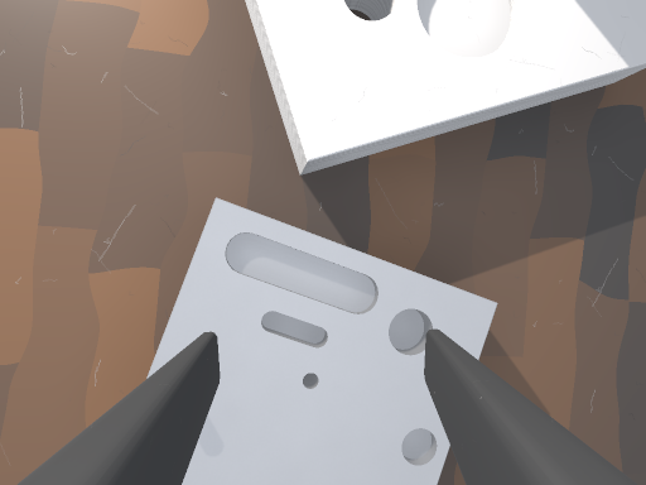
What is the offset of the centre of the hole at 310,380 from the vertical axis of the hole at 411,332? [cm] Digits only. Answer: 4.6
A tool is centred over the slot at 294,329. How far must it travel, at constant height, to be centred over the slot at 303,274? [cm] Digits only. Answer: 2.2
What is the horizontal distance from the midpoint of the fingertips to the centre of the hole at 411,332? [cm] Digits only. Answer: 4.3
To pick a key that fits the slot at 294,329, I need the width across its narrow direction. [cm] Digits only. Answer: 0.9
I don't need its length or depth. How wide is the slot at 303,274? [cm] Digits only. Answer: 1.7
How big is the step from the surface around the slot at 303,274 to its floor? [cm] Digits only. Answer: 0.5
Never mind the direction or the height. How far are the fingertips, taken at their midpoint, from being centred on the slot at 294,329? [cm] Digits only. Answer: 0.5
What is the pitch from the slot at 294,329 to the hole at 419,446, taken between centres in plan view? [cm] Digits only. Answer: 7.2
